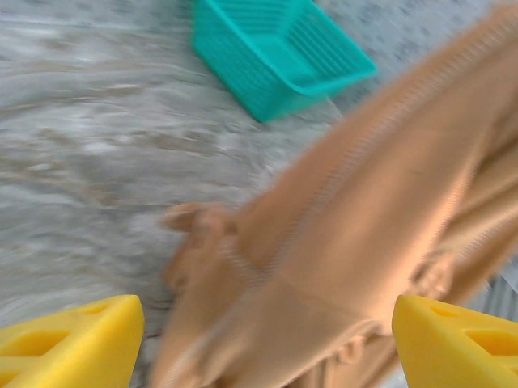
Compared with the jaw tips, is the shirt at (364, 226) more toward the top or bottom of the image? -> top
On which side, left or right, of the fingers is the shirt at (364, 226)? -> right
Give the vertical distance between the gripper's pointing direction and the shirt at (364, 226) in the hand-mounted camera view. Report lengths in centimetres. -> 0.7 centimetres up
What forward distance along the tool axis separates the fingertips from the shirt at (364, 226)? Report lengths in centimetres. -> 3.7 centimetres
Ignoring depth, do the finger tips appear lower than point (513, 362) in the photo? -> no
